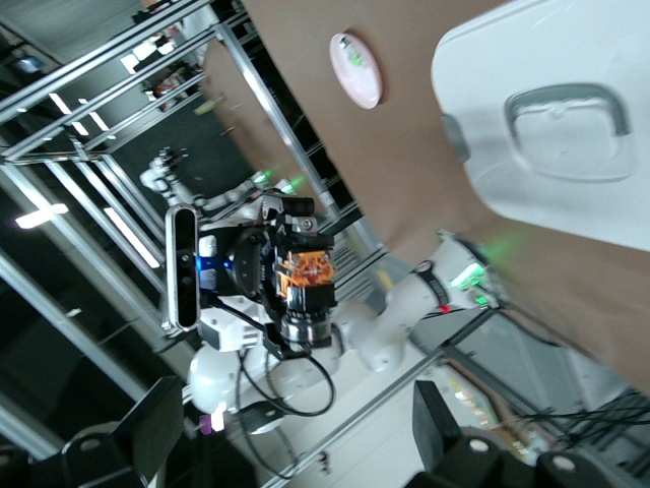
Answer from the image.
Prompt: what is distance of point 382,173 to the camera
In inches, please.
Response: Approximately 47.7 inches.

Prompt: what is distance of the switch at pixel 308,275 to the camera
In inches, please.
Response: Approximately 9.7 inches.

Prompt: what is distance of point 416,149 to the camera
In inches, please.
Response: Approximately 36.9 inches.

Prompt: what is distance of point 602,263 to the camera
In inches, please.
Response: Approximately 24.9 inches.

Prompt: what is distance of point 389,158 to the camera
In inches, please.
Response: Approximately 43.3 inches.

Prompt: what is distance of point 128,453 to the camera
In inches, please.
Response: Approximately 4.4 inches.

